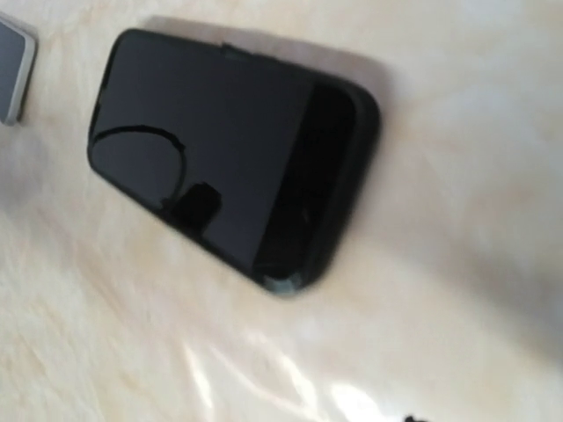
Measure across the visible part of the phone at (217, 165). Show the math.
Real span ≈ 7.4 cm
Opposite edges: (192, 239), (257, 55)
Span in pixels = √((257 - 192)² + (239 - 55)²) = 195 px
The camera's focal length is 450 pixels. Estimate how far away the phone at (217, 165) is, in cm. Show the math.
Depth = focal length · real span / span in pixels = 450 · 7.4 / 195 = 17.1 cm
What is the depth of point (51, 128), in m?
0.28
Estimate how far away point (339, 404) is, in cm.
14.7
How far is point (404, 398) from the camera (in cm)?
13.3
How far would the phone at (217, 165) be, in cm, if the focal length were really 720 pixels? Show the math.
Depth = focal length · real span / span in pixels = 720 · 7.4 / 195 = 27.3 cm
